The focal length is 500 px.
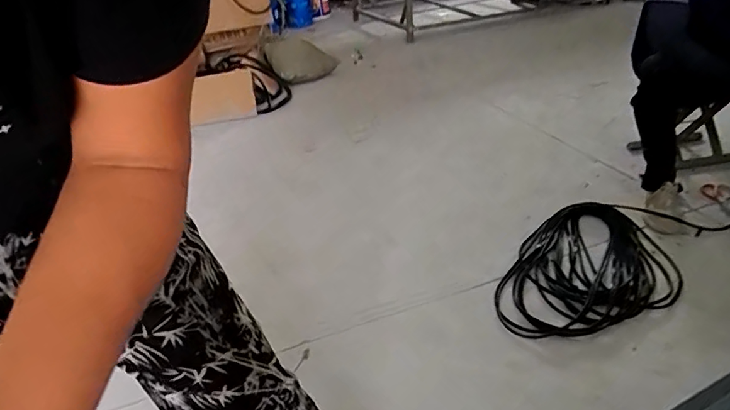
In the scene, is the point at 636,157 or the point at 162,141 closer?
the point at 162,141

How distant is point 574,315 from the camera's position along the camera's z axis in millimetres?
1299

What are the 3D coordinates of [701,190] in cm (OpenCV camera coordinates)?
(109.3, -4.6, 162.4)

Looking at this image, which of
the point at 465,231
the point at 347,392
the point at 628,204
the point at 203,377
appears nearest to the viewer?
the point at 203,377

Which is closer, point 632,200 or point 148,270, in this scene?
point 148,270

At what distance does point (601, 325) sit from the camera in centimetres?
125.9

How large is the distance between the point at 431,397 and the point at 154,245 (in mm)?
1042

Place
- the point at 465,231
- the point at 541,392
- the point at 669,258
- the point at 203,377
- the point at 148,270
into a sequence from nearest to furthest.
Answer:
the point at 148,270, the point at 203,377, the point at 541,392, the point at 669,258, the point at 465,231

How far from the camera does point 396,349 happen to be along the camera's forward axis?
133.4cm

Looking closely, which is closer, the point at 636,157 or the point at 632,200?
the point at 632,200

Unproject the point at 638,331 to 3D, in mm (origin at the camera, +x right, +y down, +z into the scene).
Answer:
(654, 303, 1195)

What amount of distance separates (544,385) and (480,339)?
0.196 metres

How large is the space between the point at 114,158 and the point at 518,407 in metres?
1.079

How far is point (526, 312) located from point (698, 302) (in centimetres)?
45.8

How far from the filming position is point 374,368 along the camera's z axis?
4.268 ft

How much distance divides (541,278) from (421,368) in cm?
43.9

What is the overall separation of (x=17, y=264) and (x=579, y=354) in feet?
3.951

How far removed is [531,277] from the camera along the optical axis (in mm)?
1440

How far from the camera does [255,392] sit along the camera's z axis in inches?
23.79

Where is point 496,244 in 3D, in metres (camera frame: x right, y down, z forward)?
(0.445, 0.135, 1.686)

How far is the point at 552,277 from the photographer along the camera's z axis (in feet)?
4.599

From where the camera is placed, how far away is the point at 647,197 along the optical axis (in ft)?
5.039

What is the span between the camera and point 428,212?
1974 millimetres
